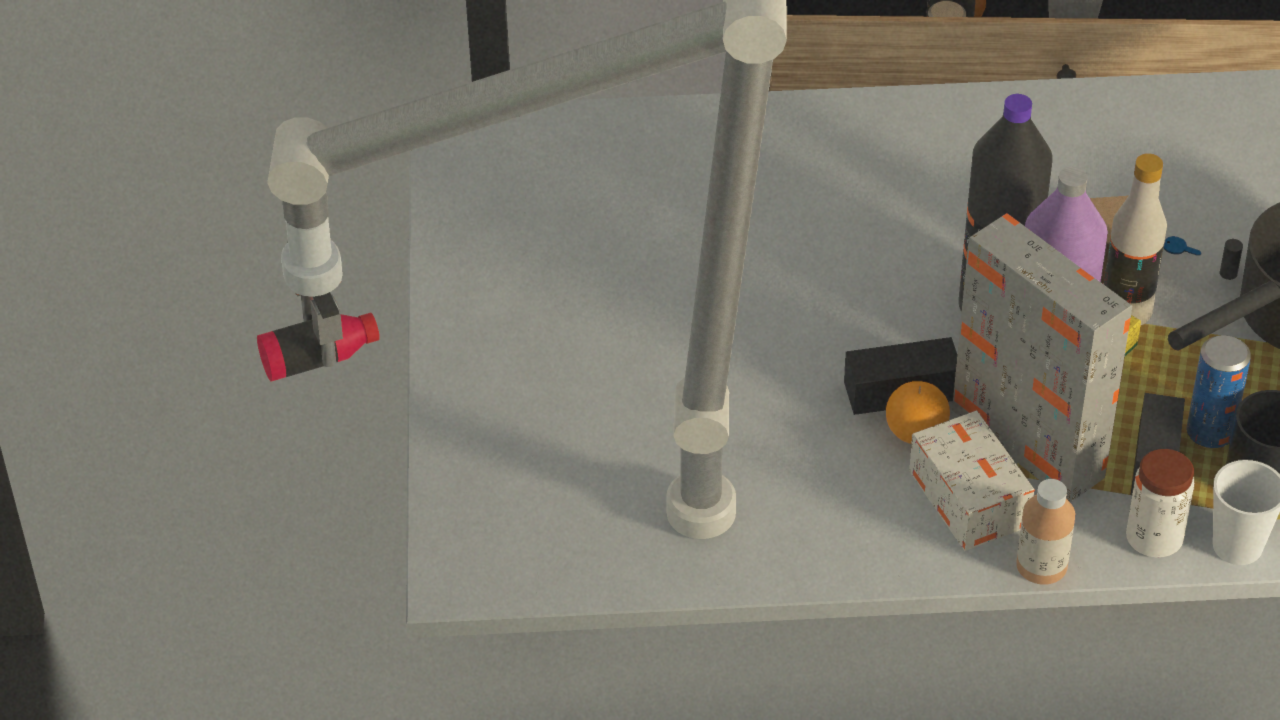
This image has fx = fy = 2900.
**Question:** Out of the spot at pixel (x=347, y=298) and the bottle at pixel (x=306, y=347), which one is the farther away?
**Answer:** The spot at pixel (x=347, y=298) is deeper.

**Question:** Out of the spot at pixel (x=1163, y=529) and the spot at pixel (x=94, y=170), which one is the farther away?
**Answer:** The spot at pixel (x=94, y=170) is deeper.

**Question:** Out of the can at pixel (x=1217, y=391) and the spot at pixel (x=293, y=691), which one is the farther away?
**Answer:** The spot at pixel (x=293, y=691) is deeper.

